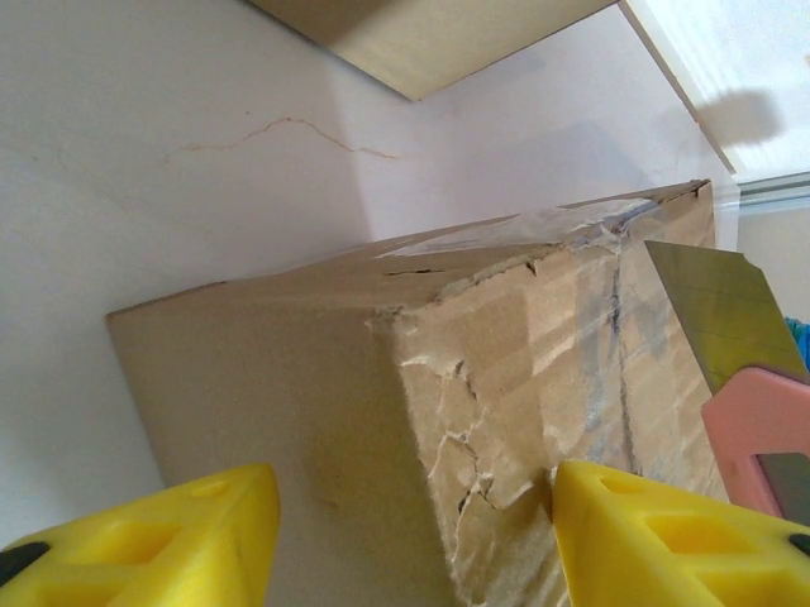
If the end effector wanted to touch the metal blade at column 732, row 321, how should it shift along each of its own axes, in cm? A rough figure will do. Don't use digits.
Right by six centimetres, up by three centimetres, forward by two centimetres
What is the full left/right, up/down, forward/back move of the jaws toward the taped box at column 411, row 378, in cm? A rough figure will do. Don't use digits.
Left by zero centimetres, up by three centimetres, back by one centimetre
